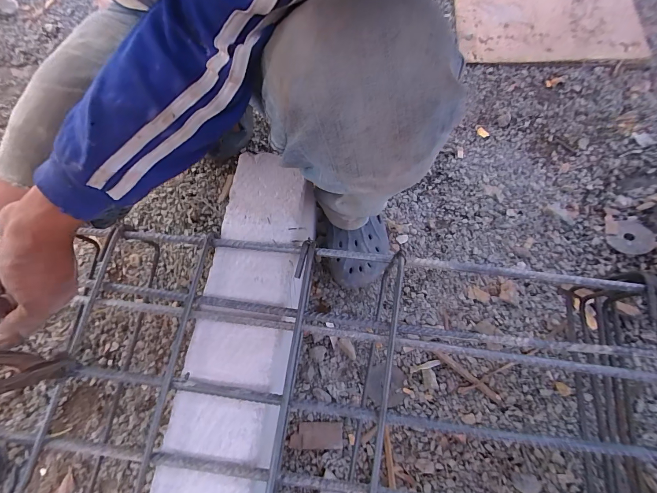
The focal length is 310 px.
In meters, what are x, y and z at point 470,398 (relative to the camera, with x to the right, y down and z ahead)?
(0.226, 0.243, 0.502)

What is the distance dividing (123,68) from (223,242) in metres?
0.195

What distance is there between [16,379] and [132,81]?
291 millimetres

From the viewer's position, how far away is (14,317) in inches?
10.82

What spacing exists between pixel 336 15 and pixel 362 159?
0.074m

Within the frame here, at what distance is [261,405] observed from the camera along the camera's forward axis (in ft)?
1.072

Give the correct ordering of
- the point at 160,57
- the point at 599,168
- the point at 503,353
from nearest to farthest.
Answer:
the point at 160,57, the point at 503,353, the point at 599,168

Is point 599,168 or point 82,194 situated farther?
point 599,168

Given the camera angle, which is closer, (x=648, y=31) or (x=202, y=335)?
(x=202, y=335)

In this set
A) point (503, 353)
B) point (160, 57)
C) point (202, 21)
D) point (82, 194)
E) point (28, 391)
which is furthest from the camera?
point (28, 391)

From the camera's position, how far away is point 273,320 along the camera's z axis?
0.348 m

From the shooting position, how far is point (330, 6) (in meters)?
0.163

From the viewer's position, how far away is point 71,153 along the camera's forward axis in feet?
0.835

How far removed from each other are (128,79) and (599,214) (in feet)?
2.429

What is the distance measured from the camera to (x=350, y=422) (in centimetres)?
49.3

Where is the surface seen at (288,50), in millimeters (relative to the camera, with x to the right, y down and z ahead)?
(-23, -110, 178)

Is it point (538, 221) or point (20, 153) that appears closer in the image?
point (20, 153)

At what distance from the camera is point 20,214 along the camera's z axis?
264 millimetres

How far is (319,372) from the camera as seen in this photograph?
20.64 inches

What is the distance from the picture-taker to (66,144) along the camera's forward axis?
256 millimetres

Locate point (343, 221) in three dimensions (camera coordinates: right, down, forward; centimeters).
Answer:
(2.3, -4.0, 50.7)

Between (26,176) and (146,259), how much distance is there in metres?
0.249

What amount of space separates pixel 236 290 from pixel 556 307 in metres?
0.523
